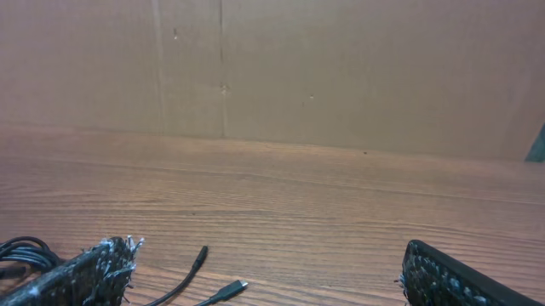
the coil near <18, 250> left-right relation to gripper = left
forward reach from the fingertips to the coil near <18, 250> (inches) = 5.9
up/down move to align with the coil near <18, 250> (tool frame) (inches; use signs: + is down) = 5.8
